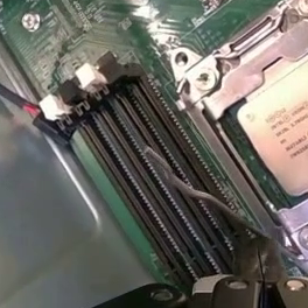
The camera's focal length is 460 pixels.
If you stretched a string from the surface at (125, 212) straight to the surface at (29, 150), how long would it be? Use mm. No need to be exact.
46 mm
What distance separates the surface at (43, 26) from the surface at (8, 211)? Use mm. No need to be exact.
82 mm
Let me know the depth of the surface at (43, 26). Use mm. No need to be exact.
199 mm
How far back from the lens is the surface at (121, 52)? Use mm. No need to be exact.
187 mm
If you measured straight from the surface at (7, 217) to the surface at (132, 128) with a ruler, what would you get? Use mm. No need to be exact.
57 mm
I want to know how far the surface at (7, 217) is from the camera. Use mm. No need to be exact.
161 mm
